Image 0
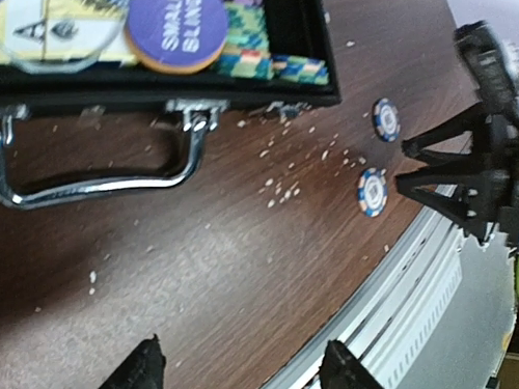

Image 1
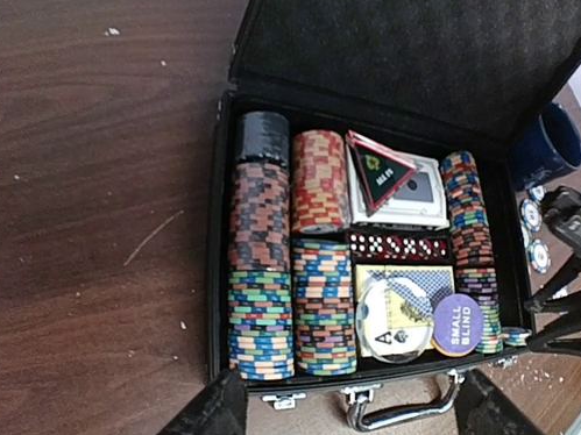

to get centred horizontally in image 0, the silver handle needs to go right.
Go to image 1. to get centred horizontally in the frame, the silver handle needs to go left.
